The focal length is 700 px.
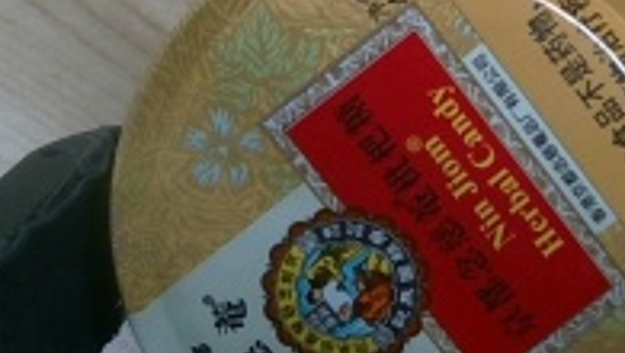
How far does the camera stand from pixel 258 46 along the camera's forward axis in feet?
0.217

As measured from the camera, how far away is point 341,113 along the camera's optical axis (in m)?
0.066

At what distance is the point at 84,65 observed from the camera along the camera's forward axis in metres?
0.101

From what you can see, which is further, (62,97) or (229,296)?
(62,97)

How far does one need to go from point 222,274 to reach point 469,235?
0.080 feet

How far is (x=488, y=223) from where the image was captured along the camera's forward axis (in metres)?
0.067

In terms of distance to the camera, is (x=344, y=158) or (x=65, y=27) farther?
(x=65, y=27)

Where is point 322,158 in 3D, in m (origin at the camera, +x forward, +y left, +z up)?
(0.067, -0.001, 0.002)

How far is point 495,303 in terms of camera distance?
0.068m

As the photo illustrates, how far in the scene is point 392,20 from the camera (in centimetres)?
6.5

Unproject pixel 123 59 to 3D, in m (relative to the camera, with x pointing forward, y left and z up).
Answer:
(0.101, 0.027, 0.017)

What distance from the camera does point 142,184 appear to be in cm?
7.0

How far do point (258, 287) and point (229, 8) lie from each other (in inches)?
1.07

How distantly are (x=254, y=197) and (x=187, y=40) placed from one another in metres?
0.016

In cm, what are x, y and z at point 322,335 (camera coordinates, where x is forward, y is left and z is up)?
(7.0, -0.1, -1.5)

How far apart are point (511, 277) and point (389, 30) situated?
2.7 centimetres

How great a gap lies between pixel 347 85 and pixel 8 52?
2.34 inches

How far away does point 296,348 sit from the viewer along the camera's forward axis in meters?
0.070

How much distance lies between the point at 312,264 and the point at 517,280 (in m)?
0.020

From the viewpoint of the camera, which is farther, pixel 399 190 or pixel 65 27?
pixel 65 27

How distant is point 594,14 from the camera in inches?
2.51
